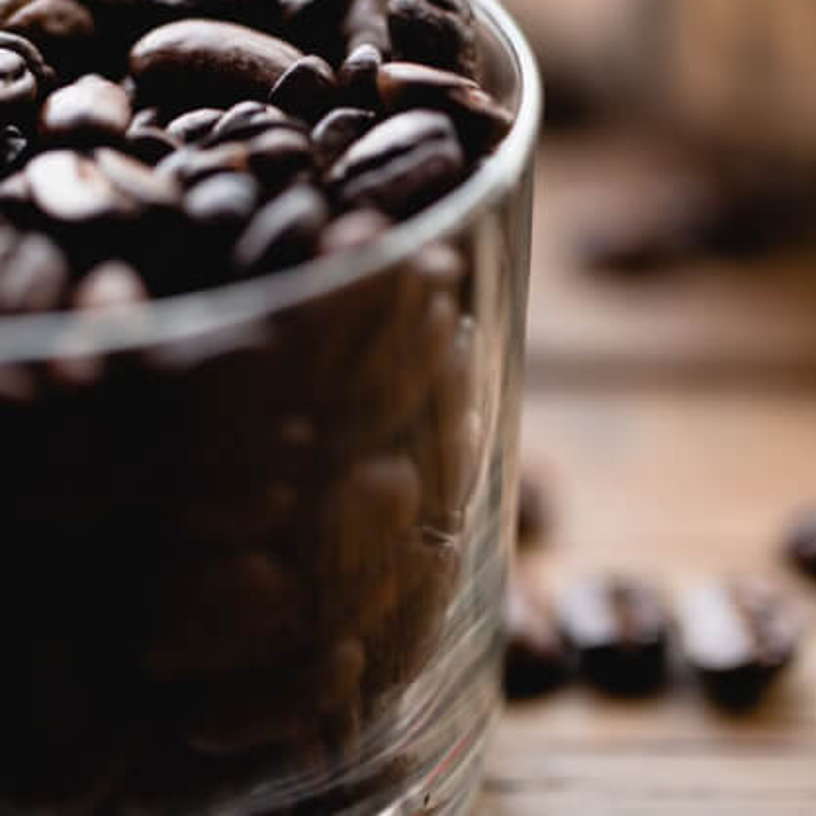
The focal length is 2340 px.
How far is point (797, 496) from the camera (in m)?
0.230
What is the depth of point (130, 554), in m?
0.142
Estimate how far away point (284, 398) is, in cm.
14.3
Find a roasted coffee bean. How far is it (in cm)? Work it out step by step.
Position in the image: (208, 63)
Edges: (130, 69), (298, 57)
Size in pixels = sqrt((298 - 130)^2 + (69 - 57)^2) = 168 px
Actual size: about 1.2 cm
Depth = focal length * actual size / size in pixels = 2340 * 1.2 / 168 = 16.7 cm
